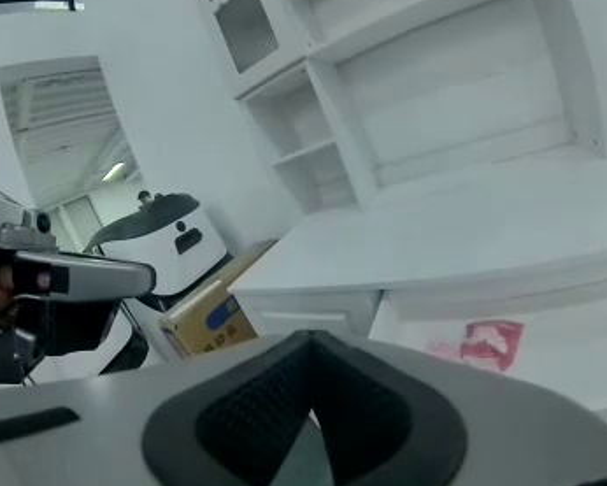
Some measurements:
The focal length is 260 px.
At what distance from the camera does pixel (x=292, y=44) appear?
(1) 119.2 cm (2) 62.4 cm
(2)
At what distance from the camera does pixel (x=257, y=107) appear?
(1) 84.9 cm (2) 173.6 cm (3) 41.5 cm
(1)
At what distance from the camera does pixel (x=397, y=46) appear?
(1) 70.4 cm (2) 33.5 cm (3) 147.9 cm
(1)
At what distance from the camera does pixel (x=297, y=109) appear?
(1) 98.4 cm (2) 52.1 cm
(1)
